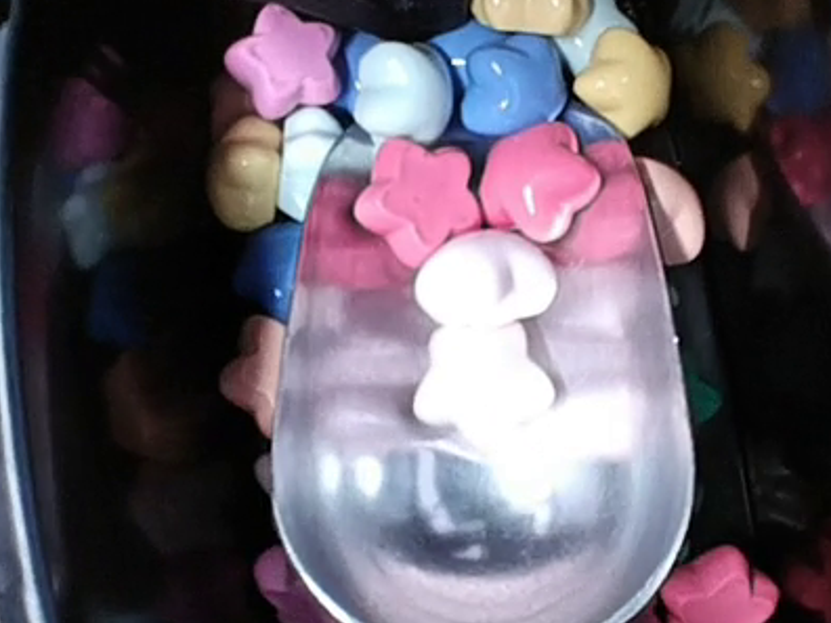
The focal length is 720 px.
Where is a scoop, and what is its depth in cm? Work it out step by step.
Location: (485, 561)
Edges: (274, 471), (684, 524)
Size in pixels = √((684 - 274)² + (524 - 471)²) = 413 px
Actual size ≈ 5.7 cm
Depth = focal length × actual size / size in pixels = 720 × 5.7 / 413 = 9.9 cm
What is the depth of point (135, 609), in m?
0.09
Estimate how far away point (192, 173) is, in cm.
12.8
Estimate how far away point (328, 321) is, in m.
0.11
